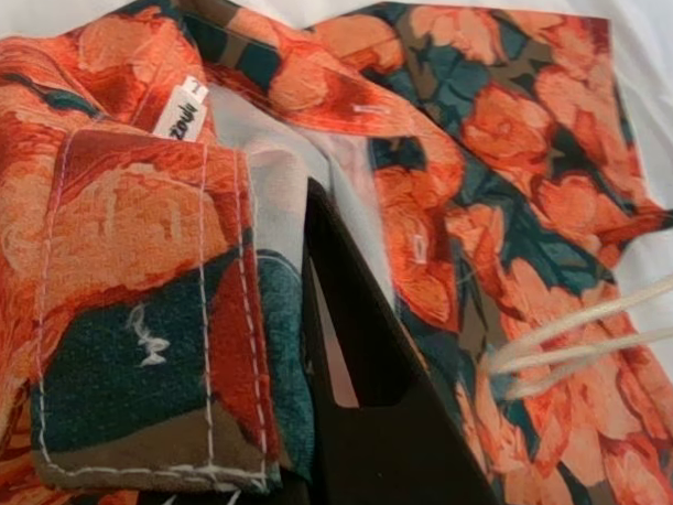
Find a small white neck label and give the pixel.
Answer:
(185,110)

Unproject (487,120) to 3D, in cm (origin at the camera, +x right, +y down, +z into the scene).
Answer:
(9.0, -8.2, 46.4)

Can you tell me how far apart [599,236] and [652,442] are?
0.127m

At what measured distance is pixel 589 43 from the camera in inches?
20.73

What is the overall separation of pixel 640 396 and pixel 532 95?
198 millimetres

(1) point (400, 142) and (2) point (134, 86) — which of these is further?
(1) point (400, 142)

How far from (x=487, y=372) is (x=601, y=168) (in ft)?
0.563

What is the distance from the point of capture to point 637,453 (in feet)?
1.523

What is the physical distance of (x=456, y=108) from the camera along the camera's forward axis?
453 mm

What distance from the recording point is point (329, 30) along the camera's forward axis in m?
0.420

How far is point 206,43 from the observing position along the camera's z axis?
0.307 m

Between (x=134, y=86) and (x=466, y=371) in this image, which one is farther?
(x=466, y=371)

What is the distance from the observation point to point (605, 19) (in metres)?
0.540

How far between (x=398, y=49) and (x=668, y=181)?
8.83 inches

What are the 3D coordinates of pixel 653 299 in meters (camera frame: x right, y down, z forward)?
(0.201, 0.030, 0.512)

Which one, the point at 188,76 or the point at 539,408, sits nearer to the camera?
the point at 188,76

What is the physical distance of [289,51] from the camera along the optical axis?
323mm

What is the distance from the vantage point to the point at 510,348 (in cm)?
43.4
